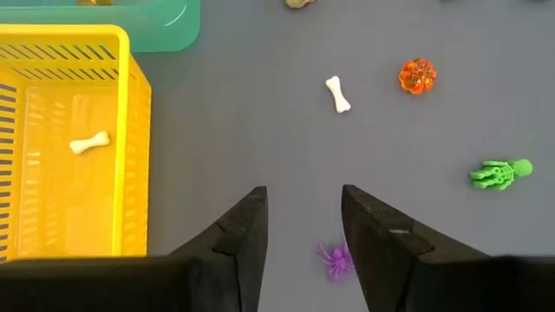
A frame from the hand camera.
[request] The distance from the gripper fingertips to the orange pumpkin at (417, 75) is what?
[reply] 5.5 in
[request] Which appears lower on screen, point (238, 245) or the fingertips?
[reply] point (238, 245)
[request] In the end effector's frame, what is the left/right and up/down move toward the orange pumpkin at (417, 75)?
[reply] right by 3.4 in and up by 1.5 in
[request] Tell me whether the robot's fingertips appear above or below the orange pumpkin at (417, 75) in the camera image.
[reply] below
